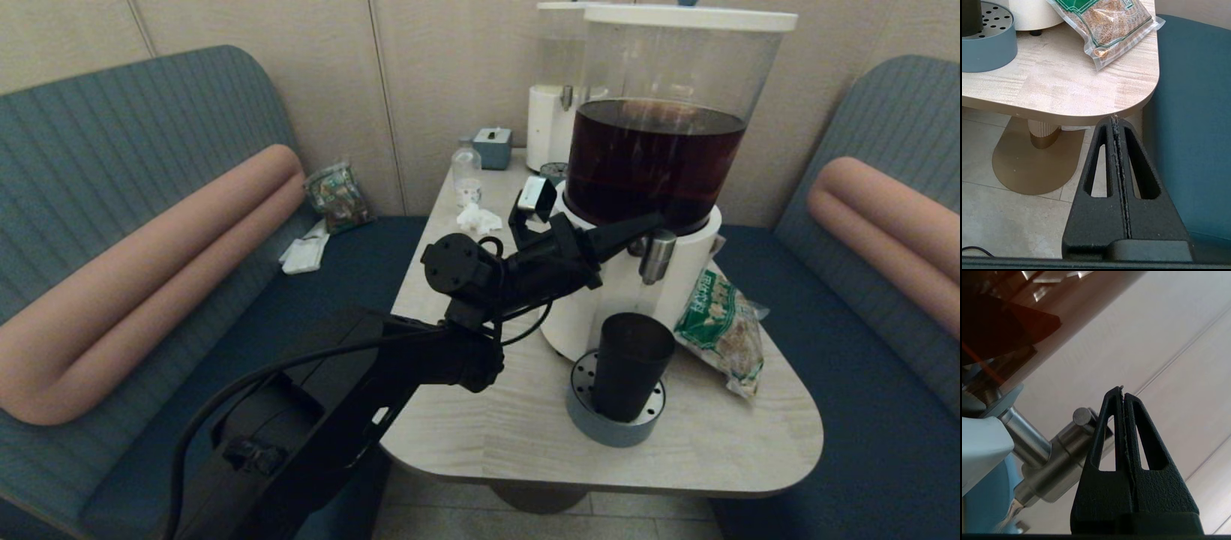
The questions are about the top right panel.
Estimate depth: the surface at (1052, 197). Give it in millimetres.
approximately 935mm
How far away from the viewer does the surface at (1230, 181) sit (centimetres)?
approximately 63.6cm
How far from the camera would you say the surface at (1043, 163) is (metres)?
approximately 1.018m
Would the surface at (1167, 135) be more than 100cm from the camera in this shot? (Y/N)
N
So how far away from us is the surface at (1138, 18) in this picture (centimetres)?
approximately 41.6cm
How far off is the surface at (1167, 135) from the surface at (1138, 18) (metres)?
approximately 0.395m
